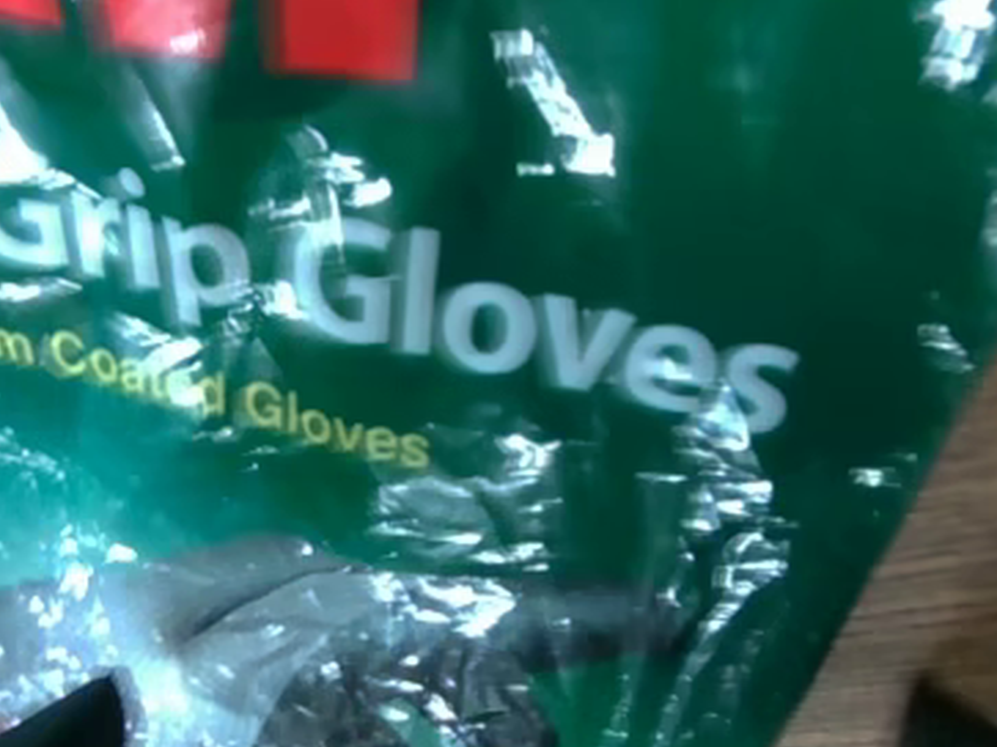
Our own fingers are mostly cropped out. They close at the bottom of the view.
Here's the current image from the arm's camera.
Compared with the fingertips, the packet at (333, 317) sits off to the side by 1.3 cm to the left.
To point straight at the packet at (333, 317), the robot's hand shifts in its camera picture up.
